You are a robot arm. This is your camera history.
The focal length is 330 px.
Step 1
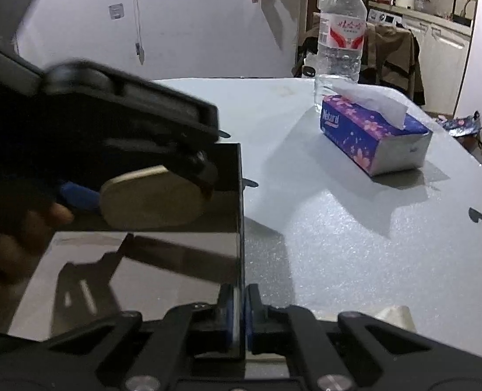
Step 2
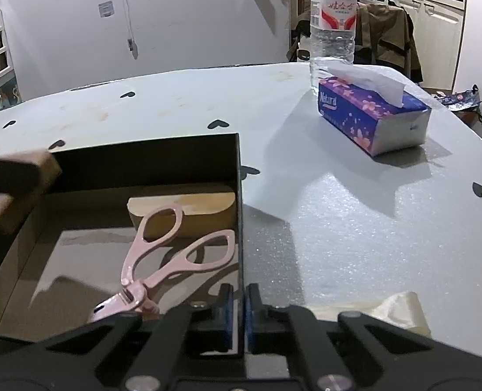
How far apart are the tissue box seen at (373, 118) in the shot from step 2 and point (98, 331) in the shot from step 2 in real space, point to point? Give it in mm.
316 mm

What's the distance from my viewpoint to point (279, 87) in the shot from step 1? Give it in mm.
582 mm

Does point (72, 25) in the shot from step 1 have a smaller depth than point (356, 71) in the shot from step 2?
nope

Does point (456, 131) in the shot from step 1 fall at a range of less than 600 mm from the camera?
nope

